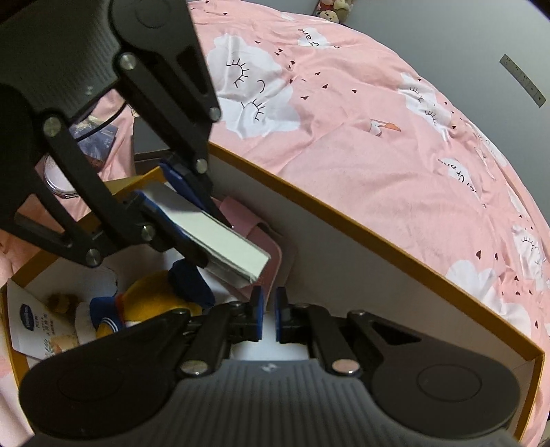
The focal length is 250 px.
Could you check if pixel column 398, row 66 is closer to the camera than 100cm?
yes

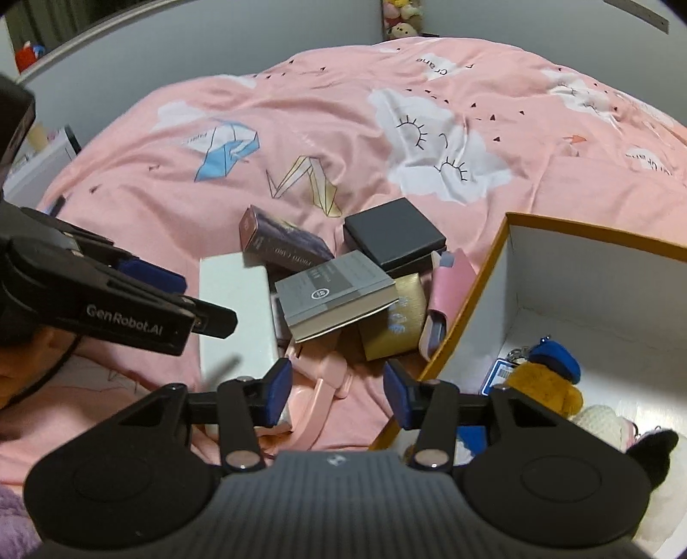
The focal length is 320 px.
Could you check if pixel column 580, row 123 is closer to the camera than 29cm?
no

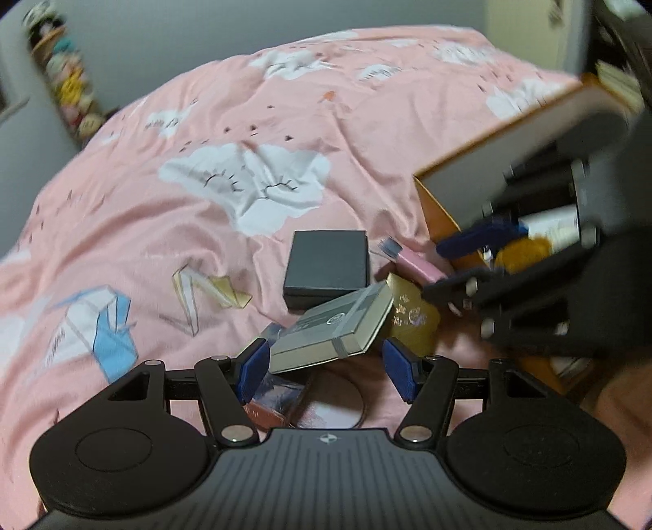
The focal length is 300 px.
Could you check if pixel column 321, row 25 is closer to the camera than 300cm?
yes

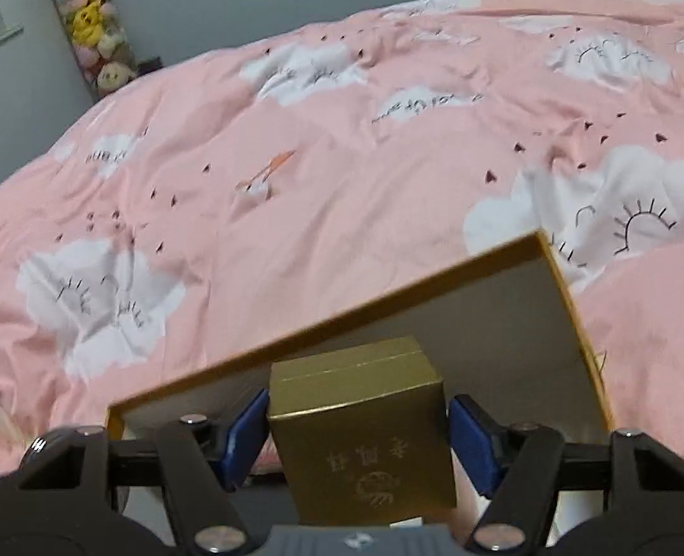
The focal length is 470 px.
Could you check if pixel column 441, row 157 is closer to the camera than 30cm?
no

